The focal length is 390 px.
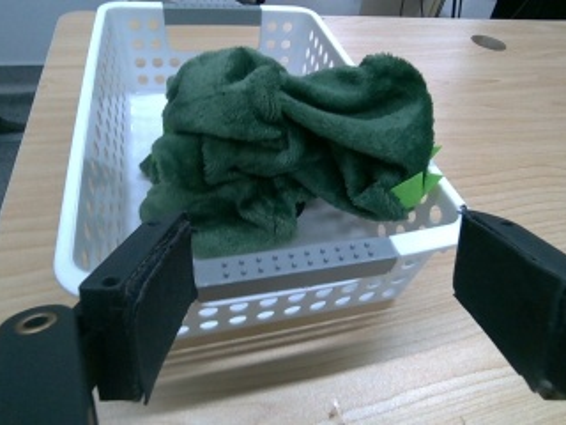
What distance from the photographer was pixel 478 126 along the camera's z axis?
1.227 feet

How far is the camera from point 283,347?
0.201m

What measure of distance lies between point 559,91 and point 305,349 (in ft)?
1.503

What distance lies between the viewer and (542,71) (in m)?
0.483

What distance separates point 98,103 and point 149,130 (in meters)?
0.090

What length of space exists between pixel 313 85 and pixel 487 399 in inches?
7.30

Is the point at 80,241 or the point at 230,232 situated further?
the point at 230,232

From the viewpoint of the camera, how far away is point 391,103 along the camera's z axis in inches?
8.08

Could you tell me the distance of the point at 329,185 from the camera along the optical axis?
217 millimetres

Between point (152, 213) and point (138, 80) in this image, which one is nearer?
point (152, 213)

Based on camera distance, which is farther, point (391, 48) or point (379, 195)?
point (391, 48)

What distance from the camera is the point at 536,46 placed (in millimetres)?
543

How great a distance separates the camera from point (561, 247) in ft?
0.898

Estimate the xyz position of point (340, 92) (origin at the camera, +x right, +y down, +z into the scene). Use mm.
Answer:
(31, -64, 204)

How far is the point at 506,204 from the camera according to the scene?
0.299m

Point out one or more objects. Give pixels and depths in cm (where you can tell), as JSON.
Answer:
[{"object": "small bright green tag", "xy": [416, 185], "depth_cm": 18.5}, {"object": "basket", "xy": [112, 114]}, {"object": "towel", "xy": [290, 147], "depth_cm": 20.5}]

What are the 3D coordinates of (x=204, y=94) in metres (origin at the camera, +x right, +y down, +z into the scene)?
(-0.038, -0.057, 0.188)
